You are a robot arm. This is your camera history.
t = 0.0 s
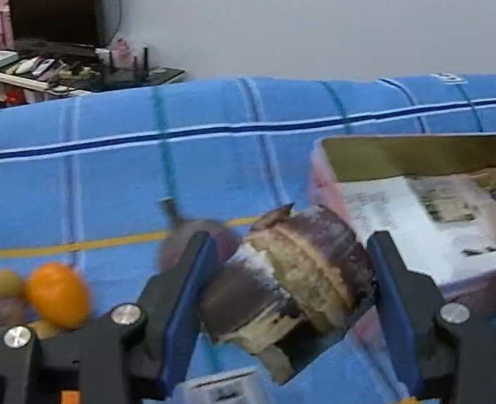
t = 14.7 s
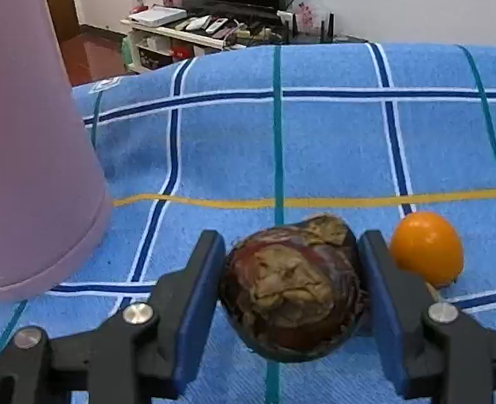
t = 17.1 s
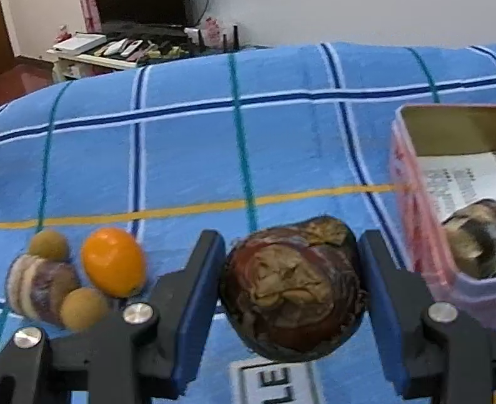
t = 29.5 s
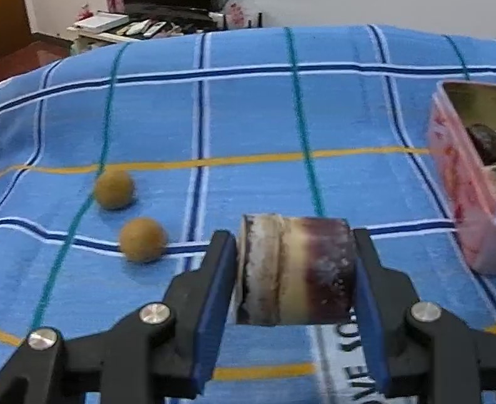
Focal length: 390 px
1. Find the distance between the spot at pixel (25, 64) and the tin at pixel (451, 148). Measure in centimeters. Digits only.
392.0
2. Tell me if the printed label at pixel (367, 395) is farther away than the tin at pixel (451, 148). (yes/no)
No.
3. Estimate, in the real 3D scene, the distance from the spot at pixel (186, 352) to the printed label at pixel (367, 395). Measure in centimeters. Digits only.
10.1
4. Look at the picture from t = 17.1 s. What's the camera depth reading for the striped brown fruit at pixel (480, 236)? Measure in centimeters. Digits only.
15.5
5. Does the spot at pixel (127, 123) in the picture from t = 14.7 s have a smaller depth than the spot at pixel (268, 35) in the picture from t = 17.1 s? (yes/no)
Yes.
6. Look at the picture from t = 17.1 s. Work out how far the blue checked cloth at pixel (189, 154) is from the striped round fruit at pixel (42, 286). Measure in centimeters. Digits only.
14.0
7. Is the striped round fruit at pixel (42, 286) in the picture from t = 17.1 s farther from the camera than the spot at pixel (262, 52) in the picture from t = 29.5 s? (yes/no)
No.
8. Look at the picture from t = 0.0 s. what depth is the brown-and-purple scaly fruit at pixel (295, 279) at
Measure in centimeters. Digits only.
9.2
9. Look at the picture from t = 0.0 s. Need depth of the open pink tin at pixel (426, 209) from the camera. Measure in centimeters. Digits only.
28.0
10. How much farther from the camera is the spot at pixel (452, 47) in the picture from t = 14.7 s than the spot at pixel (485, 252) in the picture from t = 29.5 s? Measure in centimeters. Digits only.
8.9
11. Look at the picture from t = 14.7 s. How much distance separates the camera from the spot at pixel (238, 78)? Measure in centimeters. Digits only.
27.2
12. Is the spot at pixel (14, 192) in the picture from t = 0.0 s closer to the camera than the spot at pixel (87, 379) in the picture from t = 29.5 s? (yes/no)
No.
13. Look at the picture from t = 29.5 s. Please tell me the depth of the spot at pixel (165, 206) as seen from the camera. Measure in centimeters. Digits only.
24.8
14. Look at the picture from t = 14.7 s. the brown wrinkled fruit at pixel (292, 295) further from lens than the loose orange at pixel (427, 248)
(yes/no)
No.
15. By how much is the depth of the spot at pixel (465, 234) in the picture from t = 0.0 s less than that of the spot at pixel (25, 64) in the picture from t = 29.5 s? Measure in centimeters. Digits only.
285.6
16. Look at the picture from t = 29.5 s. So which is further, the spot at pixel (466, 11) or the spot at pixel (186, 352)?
spot at pixel (466, 11)
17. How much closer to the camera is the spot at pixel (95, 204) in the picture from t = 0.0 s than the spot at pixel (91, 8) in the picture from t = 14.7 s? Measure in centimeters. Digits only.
309.4
